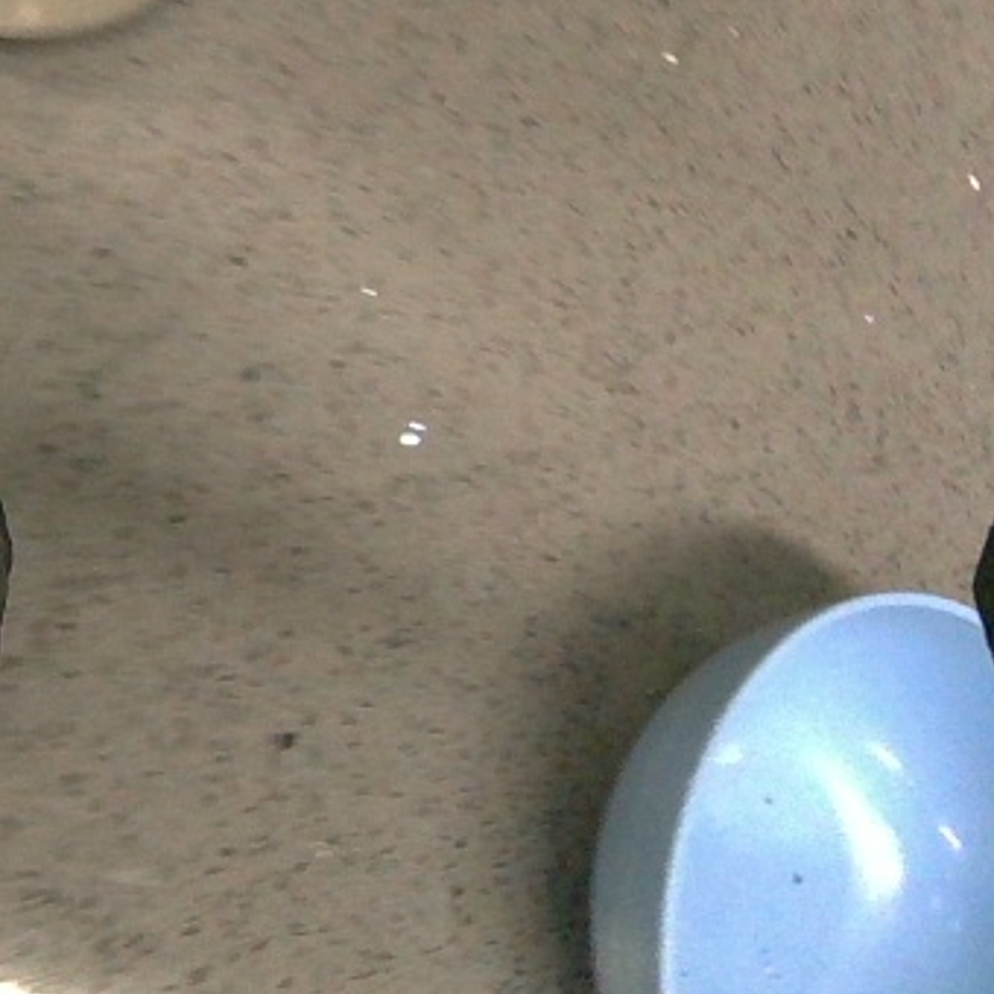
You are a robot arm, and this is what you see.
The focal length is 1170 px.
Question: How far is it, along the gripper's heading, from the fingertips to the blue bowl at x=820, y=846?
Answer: 0.100 meters

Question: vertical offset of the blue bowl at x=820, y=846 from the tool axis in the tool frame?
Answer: down 0.180 meters

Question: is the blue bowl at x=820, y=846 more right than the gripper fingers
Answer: yes

